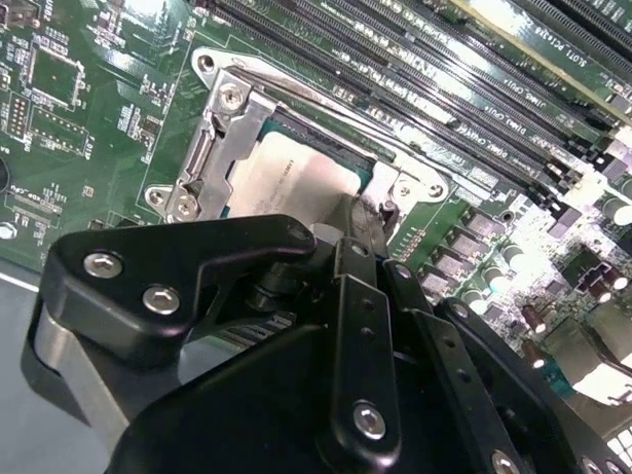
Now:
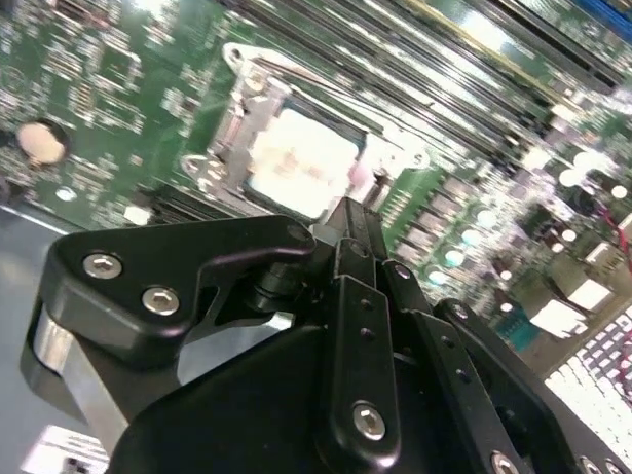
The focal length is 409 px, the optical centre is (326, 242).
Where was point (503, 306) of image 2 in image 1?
[535, 363]
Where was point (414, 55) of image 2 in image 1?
[435, 63]
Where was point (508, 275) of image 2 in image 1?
[542, 327]
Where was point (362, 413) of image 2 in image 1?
on the gripper
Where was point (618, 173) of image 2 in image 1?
out of view
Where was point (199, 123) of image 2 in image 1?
[164, 148]
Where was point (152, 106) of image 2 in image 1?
[104, 126]
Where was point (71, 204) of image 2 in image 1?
[13, 242]
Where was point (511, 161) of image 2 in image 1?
[552, 196]
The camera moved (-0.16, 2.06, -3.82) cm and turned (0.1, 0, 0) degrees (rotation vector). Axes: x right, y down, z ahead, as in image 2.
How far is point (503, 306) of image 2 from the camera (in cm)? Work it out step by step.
Same point in image 1: (535, 363)
Lens distortion: small
With the camera's turn undone = (535, 363) rotated by (-0.1, 0, 0) degrees = (535, 364)
Shift in y = 364 − 306 = 58 px
Pixels from centre = 364 − 242 = 122 px
Depth = (focal length × move down − pixels from centre × move ahead) ÷ shift = (409 × 2.06 − 122 × (-3.82)) ÷ 58 = (842.54 − (-466.04)) ÷ 58 = 1308.58 ÷ 58 = 22.6 cm
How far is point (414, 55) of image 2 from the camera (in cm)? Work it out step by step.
Same point in image 1: (435, 63)
Lens distortion: small
With the camera's turn undone = (435, 63) rotated by (-0.1, 0, 0) degrees = (435, 64)
Shift in x = 435 − 414 = 21 px
Pixels from centre = 435 − 326 = 109 px
Depth = (focal length × move right − pixels from centre × move ahead) ÷ shift = (409 × (-0.16) − 109 × (-3.82)) ÷ 21 = (-65.44 − (-416.38)) ÷ 21 = 350.94 ÷ 21 = 16.7 cm
